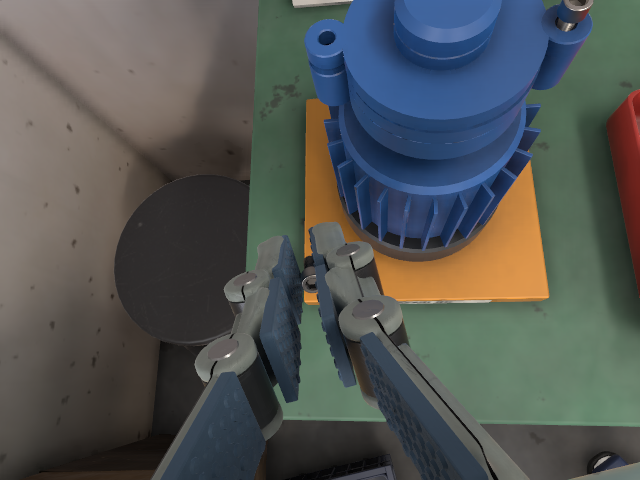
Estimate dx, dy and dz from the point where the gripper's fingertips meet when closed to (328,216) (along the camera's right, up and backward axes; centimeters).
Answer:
(1.1, 3.1, -14.6)

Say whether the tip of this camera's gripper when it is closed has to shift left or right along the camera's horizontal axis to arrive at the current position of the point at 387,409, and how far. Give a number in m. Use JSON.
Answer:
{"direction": "right", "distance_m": 0.021}

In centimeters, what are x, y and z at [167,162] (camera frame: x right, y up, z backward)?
(-39.7, 20.2, -114.1)

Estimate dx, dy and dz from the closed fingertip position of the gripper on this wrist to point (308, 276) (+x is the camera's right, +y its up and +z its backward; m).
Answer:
(0.000, -0.001, -0.011)

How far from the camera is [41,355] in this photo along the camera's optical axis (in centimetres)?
75.4

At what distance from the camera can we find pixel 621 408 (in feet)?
0.898

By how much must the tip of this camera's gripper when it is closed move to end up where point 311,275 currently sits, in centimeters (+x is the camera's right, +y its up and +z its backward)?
(0.2, -0.1, -1.1)

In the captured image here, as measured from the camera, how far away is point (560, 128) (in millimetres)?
328

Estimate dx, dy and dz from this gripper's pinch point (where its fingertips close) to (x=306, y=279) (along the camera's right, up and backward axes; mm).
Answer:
(0, -3, -12)

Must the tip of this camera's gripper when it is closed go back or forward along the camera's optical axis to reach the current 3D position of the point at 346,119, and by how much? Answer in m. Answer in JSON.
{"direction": "forward", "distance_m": 0.048}

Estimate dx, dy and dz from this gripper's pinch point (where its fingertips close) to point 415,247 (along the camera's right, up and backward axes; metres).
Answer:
(0.065, 0.009, -0.104)

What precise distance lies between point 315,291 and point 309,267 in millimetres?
10

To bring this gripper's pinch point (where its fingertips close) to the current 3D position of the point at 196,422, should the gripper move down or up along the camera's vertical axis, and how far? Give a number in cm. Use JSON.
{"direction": "down", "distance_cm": 2.4}

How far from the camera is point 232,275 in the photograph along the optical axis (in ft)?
2.316

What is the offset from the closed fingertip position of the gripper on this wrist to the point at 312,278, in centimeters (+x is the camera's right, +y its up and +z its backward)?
(0.2, -0.2, -1.2)

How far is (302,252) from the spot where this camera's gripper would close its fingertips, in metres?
0.161

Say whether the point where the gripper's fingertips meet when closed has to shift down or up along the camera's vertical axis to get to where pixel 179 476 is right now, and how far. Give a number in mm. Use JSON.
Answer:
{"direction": "down", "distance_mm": 29}

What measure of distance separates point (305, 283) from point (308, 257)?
0.055 feet

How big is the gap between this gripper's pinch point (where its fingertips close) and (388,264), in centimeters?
14.1
